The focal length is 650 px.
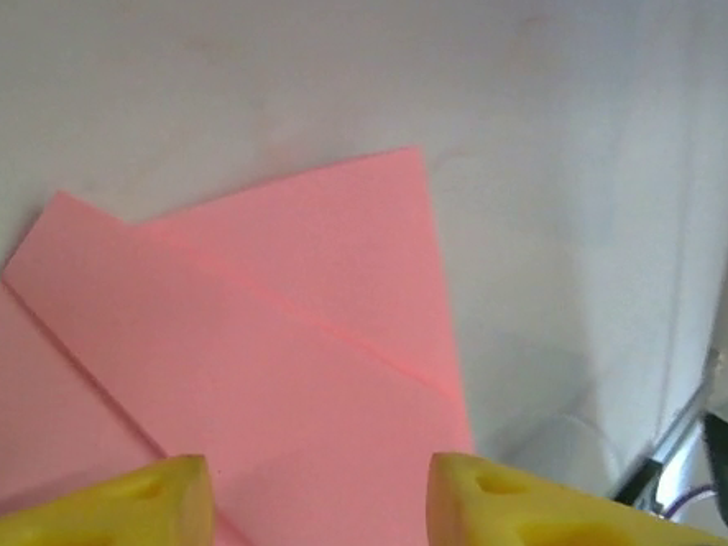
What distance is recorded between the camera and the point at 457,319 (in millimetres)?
201

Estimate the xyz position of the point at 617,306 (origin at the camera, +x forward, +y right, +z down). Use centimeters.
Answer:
(33.3, 12.5, 1.6)

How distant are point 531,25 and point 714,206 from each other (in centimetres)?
32.5

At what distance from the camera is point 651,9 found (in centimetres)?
27.3

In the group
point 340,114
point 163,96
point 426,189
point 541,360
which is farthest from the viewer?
point 541,360

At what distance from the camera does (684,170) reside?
37.3 centimetres

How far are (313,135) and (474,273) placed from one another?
3.48 inches

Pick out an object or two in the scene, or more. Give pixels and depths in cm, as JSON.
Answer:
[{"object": "creased paper", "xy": [275, 346], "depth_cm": 13.7}]

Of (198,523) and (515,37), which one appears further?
(515,37)

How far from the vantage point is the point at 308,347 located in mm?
146

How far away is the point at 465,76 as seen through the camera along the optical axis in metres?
0.173

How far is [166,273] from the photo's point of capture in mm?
111

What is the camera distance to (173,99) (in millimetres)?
104

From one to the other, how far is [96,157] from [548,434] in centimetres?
25.0

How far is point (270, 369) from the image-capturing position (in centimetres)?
13.8

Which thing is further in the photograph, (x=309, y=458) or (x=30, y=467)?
(x=309, y=458)

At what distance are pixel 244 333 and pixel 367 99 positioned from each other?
5.8cm

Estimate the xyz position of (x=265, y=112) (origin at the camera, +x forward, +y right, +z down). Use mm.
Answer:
(120, -19, -30)
